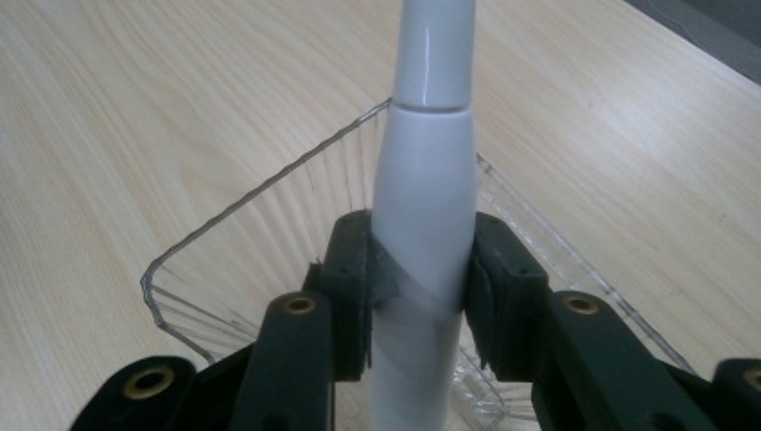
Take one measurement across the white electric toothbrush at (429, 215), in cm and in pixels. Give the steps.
True size ≈ 2.3 cm
Endpoints: (372, 215), (474, 215)
Size in pixels = 474 - 372 = 102 px
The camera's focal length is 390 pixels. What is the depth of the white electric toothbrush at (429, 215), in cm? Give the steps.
Distance from the camera = focal length * true size / size in pixels = 390 * 2.3 / 102 = 8.8 cm
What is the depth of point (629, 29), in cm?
29.4
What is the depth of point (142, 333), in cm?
19.6
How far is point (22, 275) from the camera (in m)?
0.207
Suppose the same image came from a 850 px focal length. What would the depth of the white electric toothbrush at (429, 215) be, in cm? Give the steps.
Distance from the camera = focal length * true size / size in pixels = 850 * 2.3 / 102 = 19.2 cm
